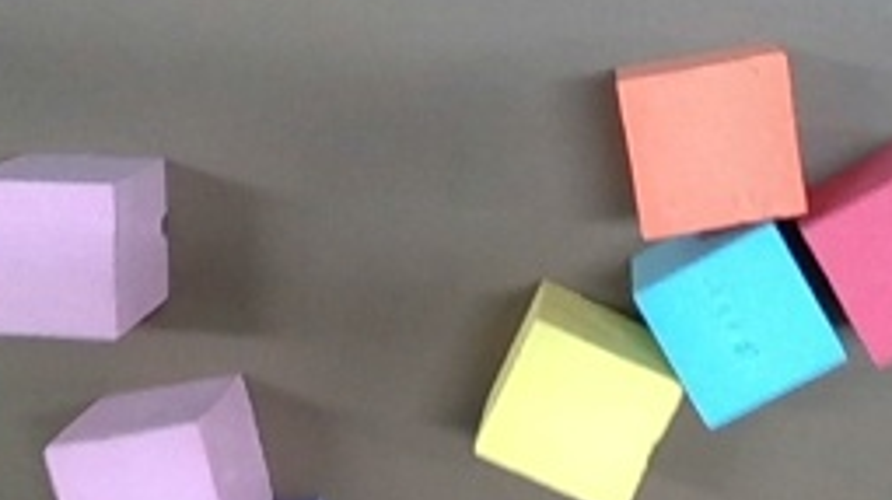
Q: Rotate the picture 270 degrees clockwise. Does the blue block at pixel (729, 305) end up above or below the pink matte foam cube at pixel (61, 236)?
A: above
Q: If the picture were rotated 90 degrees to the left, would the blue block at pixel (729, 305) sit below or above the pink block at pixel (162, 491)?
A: above
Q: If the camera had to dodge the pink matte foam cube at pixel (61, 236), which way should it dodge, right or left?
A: right
